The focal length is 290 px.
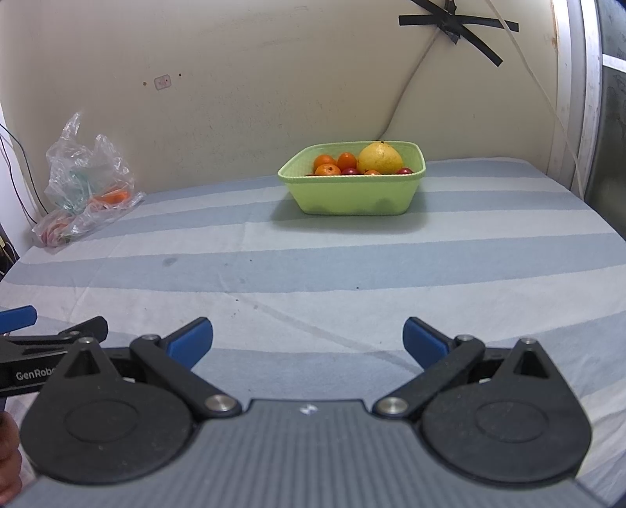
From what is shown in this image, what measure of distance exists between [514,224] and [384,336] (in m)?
0.23

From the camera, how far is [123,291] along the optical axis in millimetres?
296

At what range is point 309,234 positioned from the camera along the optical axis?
32.9 centimetres

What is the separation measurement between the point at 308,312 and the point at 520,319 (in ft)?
0.59

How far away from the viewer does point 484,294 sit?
0.21 metres

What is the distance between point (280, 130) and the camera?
49.0 cm

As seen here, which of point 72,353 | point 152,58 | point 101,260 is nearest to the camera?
point 72,353

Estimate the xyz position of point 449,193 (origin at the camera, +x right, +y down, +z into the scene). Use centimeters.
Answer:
(20.1, -7.9, 36.3)

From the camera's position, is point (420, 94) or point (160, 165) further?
point (160, 165)

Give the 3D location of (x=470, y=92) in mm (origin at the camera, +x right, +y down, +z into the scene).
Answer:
(299, -286, 406)

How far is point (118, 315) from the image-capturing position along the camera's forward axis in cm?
26.3

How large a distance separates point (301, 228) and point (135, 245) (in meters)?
0.25

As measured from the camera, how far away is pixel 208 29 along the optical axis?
37.5 centimetres

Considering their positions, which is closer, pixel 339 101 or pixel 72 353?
pixel 72 353

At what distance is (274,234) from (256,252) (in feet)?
0.12

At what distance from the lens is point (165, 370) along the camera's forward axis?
67mm

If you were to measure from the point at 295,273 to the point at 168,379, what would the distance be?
0.22 m

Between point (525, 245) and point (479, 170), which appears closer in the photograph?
point (525, 245)

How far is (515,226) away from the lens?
0.28 metres

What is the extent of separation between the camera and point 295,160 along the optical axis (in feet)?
1.34

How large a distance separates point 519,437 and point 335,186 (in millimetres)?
302

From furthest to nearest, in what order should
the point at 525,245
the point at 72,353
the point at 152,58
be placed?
the point at 152,58, the point at 525,245, the point at 72,353

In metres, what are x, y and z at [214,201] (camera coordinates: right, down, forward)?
(-0.149, -0.081, 0.462)
